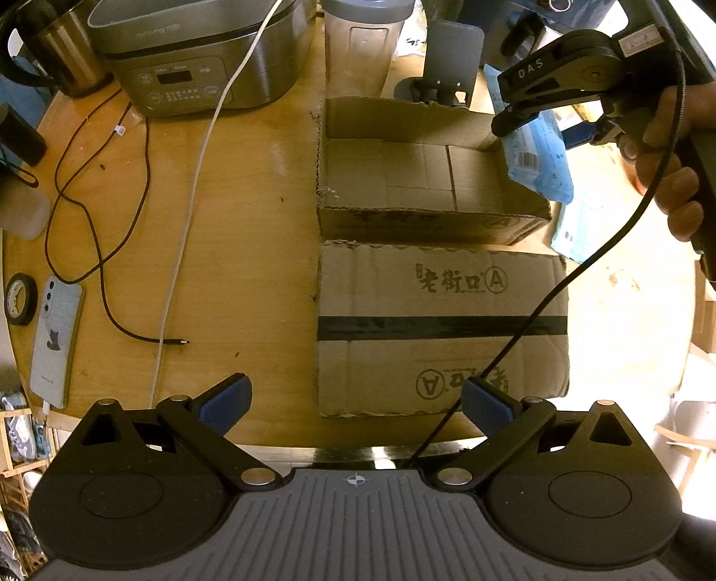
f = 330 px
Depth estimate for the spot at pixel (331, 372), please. around 232 millimeters
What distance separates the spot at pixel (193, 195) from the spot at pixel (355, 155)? around 186 millimeters
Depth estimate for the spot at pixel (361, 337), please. around 239 millimeters
